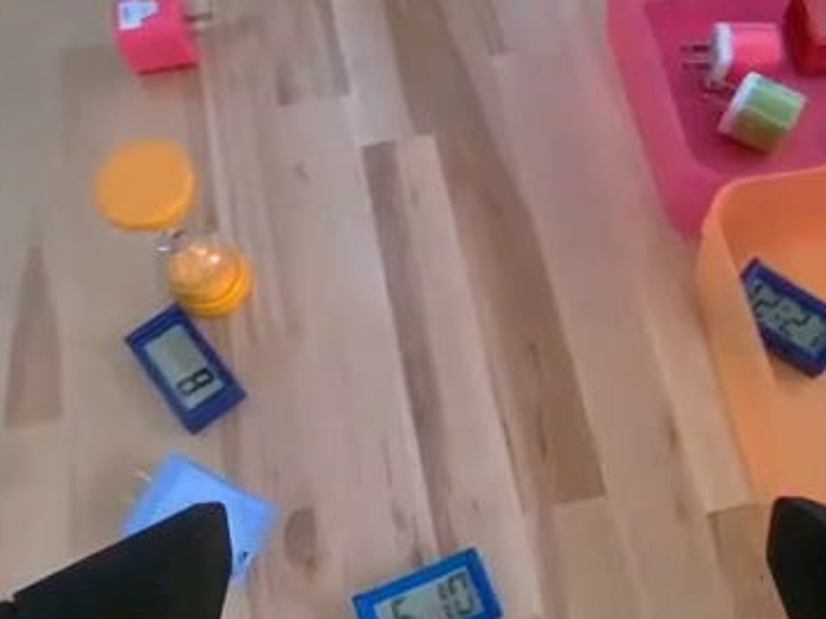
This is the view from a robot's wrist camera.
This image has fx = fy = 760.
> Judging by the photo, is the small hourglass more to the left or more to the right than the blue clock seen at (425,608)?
Left
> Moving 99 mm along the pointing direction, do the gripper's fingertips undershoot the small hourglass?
Yes
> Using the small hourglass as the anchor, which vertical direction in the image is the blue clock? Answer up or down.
Down
